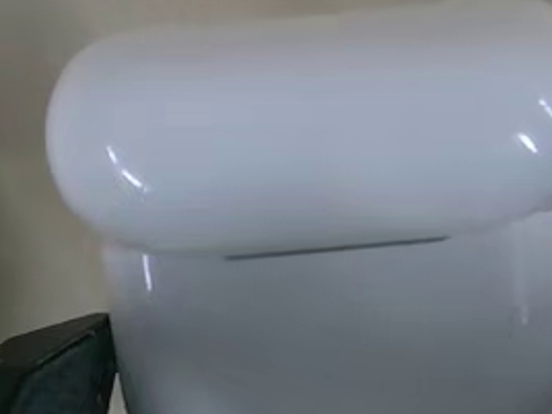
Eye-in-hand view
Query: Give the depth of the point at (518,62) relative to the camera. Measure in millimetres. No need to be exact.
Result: Close to 72 mm.
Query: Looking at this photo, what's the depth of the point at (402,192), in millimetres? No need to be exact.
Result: That's 76 mm.
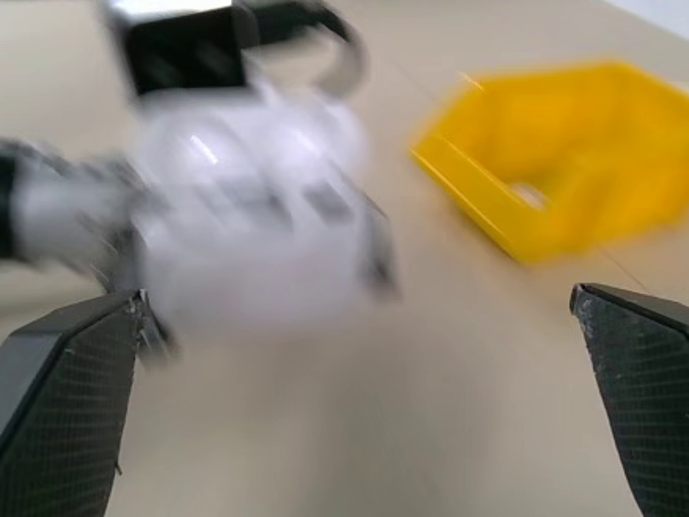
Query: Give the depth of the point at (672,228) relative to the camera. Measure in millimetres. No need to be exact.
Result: Close to 416 mm.
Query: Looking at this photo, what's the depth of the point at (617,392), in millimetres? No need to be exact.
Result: That's 90 mm.
